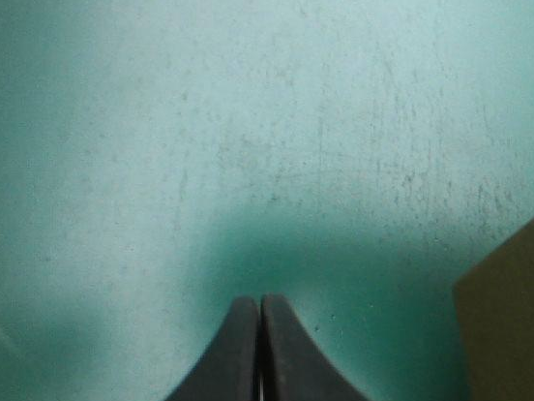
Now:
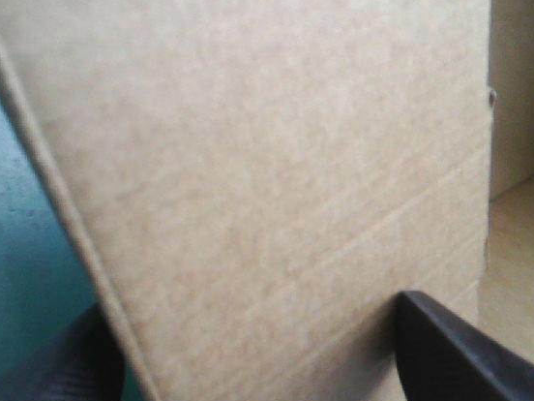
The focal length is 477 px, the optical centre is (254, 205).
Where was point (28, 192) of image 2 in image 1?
[444, 229]
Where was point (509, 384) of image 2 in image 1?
on the gripper
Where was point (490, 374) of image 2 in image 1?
on the gripper
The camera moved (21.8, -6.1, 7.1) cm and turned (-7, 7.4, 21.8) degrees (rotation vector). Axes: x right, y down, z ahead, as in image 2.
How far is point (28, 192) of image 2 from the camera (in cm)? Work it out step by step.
Same point in image 1: (444, 229)
Lens distortion: small
With the camera's turn undone = (444, 229) rotated by (7, -7.4, -21.8) degrees = (363, 113)
Parallax in x = 363 − 28 = 335 px
Pixels from centre = 363 − 254 = 109 px
Depth = (focal length × move right − pixels from centre × move ahead) / parallax = (477 × 21.8 − 109 × 7.1) / 335 = (10398.6 − 773.9) / 335 = 9624.7 / 335 = 28.7 cm
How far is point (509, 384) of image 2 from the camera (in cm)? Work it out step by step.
Same point in image 1: it moves with the camera, so can't triangulate
Depth by eye ≈ 7.7 cm
